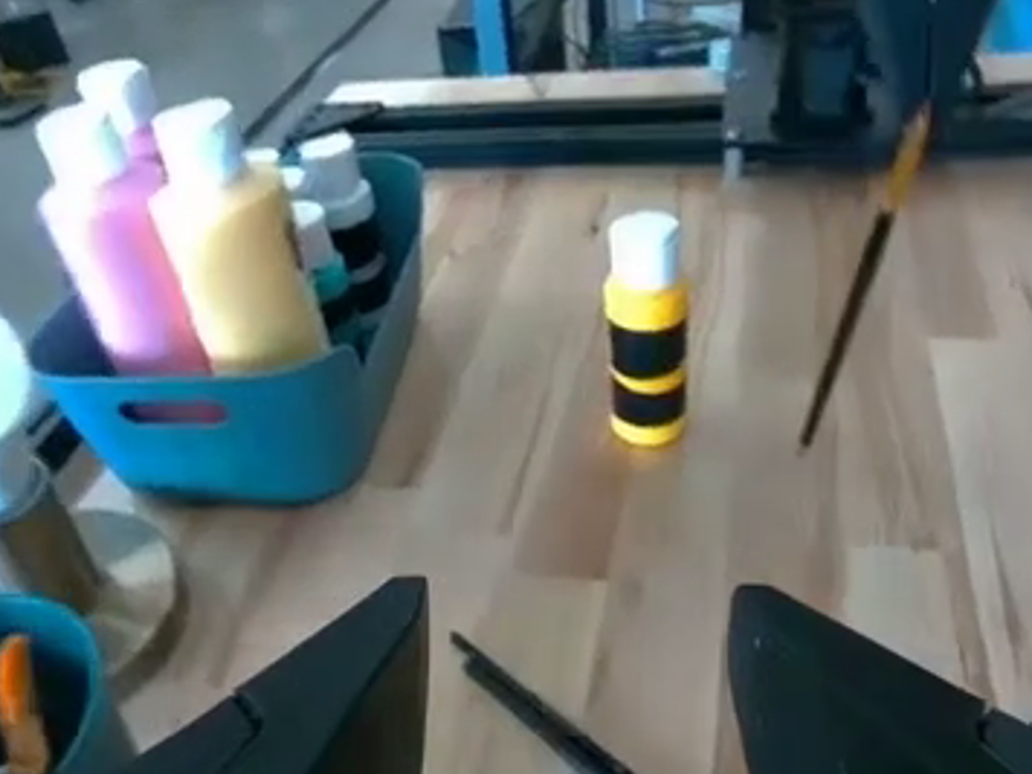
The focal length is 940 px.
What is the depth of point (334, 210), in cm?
46.4
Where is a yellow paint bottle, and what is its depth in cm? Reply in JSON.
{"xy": [647, 294], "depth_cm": 37.1}
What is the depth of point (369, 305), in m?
0.50
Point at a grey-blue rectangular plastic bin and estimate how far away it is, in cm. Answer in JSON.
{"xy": [273, 444], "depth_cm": 38.6}
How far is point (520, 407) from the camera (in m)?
0.45
